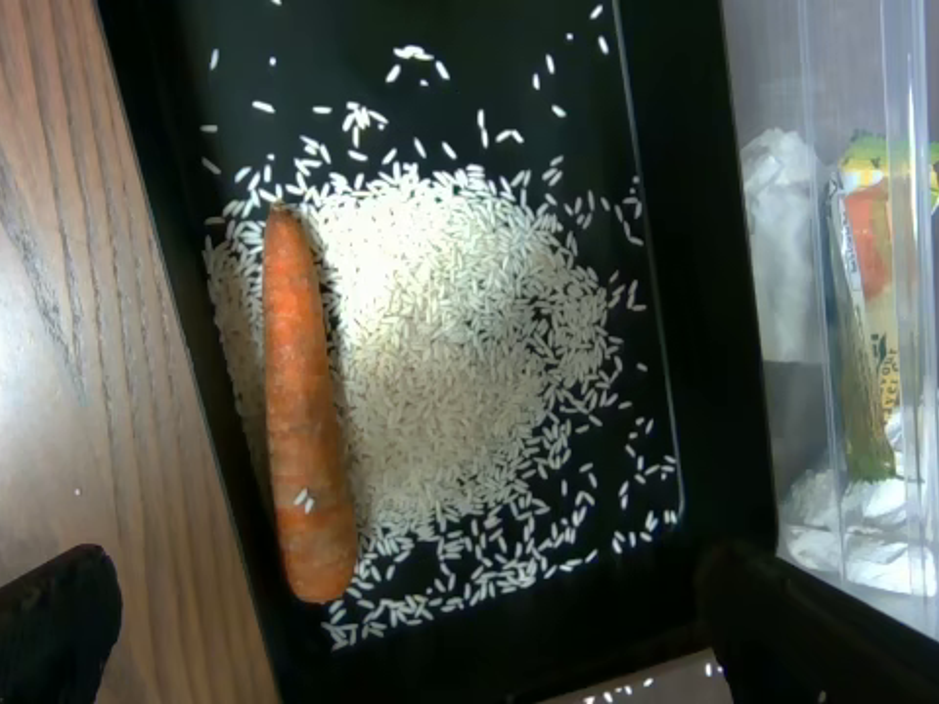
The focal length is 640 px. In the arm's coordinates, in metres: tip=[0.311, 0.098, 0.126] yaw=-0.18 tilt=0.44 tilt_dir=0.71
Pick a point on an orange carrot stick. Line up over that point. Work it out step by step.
Orange carrot stick: at (306, 409)
Spot straight below the gripper: (300, 417)
Gap right in the image ≈ 0.002 m
Gap up in the image ≈ 0.002 m
Image right, in the arm's axes = (cos(yaw), sin(yaw)) = (cos(-0.18), sin(-0.18)) = (0.984, -0.179)
Image up, in the arm's axes = (-sin(yaw), cos(yaw)) = (0.179, 0.984)
Move = gap right × image right + gap up × image up = 0.002 × (0.984, -0.179) + 0.002 × (0.179, 0.984) = (0.002, 0.002) m
Goal = tip + move = (0.311, 0.098) + (0.002, 0.002) = (0.313, 0.100) m
Length of the move = √(0.002² + 0.002²) = 0.003 m
Lined up already (within 0.02 m)? 0.003 < 0.02, so yes
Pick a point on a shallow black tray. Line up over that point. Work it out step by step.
Shallow black tray: at (165, 176)
Spot straight below the gripper: (300, 417)
Gap right in the image ≈ -0.040 m
Gap up in the image ≈ 0.076 m
Image right, in the arm's axes = (cos(yaw), sin(yaw)) = (cos(-0.18), sin(-0.18)) = (0.984, -0.179)
Image up, in the arm's axes = (-sin(yaw), cos(yaw)) = (0.179, 0.984)
Move = gap right × image right + gap up × image up = -0.040 × (0.984, -0.179) + 0.076 × (0.179, 0.984) = (-0.026, 0.082) m
Goal = tip + move = (0.311, 0.098) + (-0.026, 0.082) = (0.285, 0.180) m
Length of the move = √((-0.026)² + 0.082²) = 0.086 m
Lined up already (within 0.02 m)? 0.086 ≥ 0.02, so no
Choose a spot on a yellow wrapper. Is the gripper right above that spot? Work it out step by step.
Yellow wrapper: at (869, 294)
Spot straight below the gripper: (300, 417)
Gap right in the image ≈ 0.210 m
Gap up in the image ≈ 0.040 m
Image right, in the arm's axes = (cos(yaw), sin(yaw)) = (cos(-0.18), sin(-0.18)) = (0.984, -0.179)
Image up, in the arm's axes = (-sin(yaw), cos(yaw)) = (0.179, 0.984)
Move = gap right × image right + gap up × image up = 0.210 × (0.984, -0.179) + 0.040 × (0.179, 0.984) = (0.214, 0.002) m
Goal = tip + move = (0.311, 0.098) + (0.214, 0.002) = (0.525, 0.100) m
Length of the move = √(0.214² + 0.002²) = 0.214 m
Lined up (within 0.02 m)? 0.214 ≥ 0.02, so no
